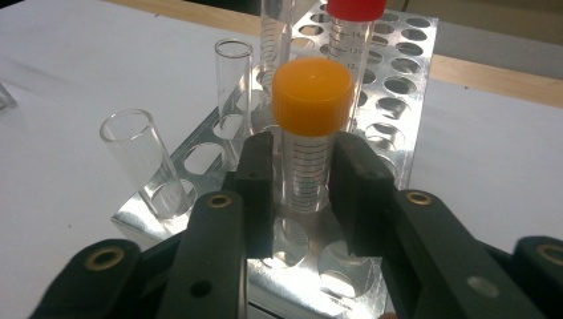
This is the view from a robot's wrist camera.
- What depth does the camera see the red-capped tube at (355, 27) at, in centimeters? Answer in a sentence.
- Looking through the camera, the red-capped tube at (355, 27) is about 10.6 centimeters away.
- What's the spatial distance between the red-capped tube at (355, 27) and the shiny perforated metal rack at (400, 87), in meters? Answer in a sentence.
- The distance from the red-capped tube at (355, 27) to the shiny perforated metal rack at (400, 87) is 0.073 meters.
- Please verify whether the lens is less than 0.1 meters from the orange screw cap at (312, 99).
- Yes
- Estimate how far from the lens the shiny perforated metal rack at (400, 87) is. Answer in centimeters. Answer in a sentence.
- The range from the camera to the shiny perforated metal rack at (400, 87) is 16.5 centimeters.
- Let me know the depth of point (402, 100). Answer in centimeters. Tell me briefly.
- Point (402, 100) is at a depth of 15.7 centimeters.
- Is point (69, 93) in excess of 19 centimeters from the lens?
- Yes
